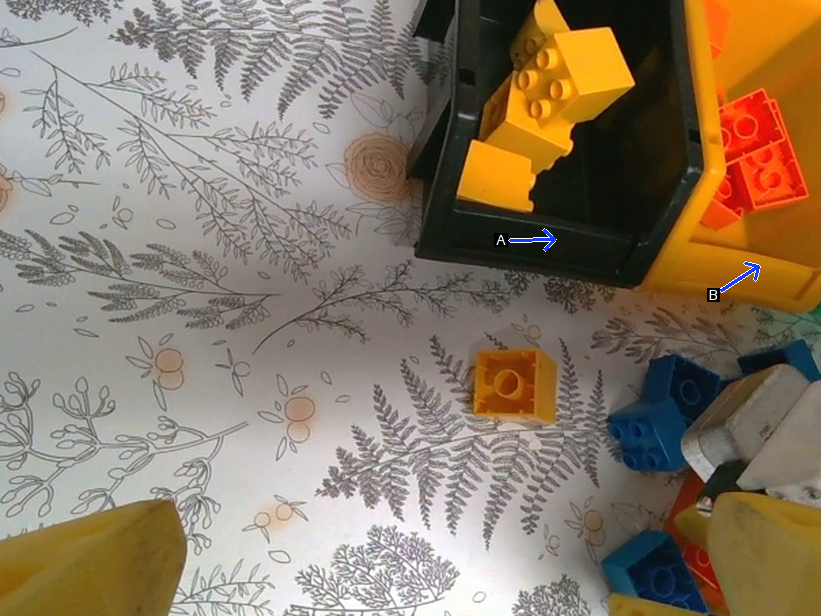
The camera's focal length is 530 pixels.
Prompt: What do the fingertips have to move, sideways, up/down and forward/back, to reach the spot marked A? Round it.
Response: 5 centimetres right, 0 centimetres up, 17 centimetres forward

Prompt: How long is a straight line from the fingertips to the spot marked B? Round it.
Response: About 26 centimetres

